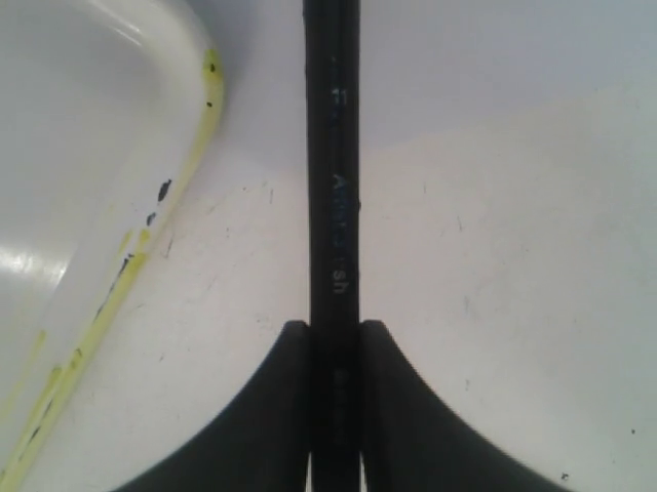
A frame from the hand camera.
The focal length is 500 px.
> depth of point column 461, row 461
6.6 centimetres
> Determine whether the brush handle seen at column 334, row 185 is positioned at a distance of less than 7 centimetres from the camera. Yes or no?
no
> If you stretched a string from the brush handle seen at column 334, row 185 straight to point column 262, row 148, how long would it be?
7.6 centimetres
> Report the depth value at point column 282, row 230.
18.1 centimetres
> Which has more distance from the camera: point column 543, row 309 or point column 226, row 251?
point column 543, row 309
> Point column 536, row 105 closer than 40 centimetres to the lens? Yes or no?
yes
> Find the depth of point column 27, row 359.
17.5 centimetres
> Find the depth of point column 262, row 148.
17.0 centimetres
